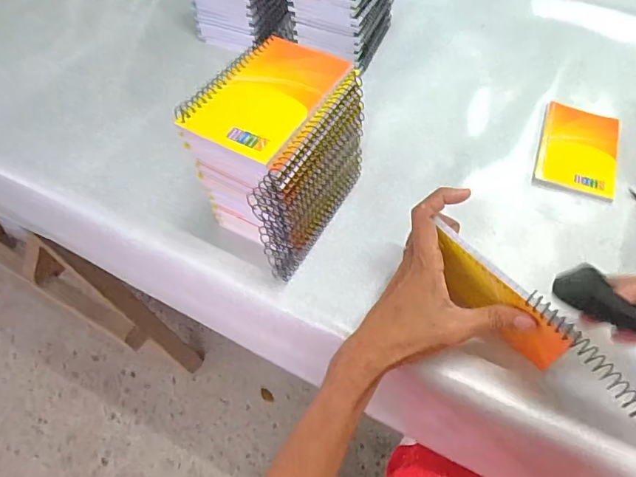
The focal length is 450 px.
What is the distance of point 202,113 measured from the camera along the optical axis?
1.105 ft

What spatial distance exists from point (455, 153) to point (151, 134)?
33.1cm

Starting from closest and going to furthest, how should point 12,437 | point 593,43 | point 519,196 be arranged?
point 519,196 < point 593,43 < point 12,437

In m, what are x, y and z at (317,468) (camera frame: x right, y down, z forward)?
(0.000, 0.154, 0.302)

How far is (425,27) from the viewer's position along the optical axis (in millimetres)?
601

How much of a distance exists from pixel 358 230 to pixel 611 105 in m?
0.357

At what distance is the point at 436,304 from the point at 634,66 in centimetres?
46.6

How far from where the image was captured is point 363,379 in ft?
1.042

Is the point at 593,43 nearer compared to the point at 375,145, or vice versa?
the point at 375,145

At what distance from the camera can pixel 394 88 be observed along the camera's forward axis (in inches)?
21.51

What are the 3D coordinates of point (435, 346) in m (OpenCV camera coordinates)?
(0.084, 0.078, 0.320)

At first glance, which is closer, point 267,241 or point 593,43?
point 267,241

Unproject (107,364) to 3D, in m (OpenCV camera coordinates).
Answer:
(-0.509, 0.306, 1.123)

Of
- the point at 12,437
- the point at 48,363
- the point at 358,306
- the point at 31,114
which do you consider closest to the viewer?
the point at 358,306

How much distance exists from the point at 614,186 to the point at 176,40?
54.9 centimetres

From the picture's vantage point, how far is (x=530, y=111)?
20.63 inches

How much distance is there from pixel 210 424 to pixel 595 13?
1082mm

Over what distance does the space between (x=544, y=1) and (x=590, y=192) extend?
34.7cm

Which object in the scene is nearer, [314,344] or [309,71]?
[309,71]

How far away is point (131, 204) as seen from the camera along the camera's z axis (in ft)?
1.434

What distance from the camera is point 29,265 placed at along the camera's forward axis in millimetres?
1001

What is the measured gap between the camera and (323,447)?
30.7cm

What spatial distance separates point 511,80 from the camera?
21.73 inches
